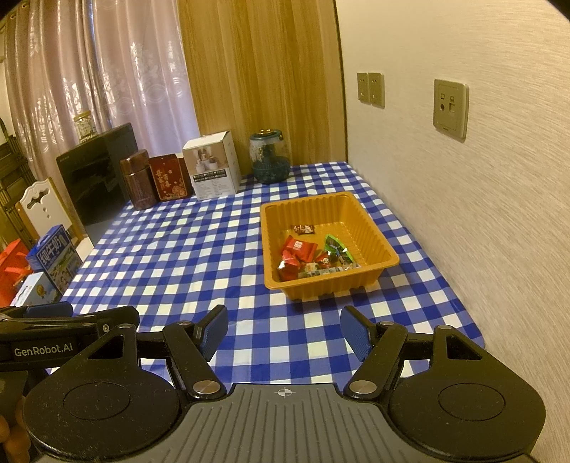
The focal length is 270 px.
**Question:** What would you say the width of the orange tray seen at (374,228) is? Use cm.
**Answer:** Maybe 21.8 cm.

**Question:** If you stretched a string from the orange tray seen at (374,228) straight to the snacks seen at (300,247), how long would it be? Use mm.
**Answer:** approx 146 mm

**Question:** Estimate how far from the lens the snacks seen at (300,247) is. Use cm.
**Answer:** Looks like 52.0 cm.

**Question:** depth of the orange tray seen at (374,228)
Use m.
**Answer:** Estimated at 0.473 m.

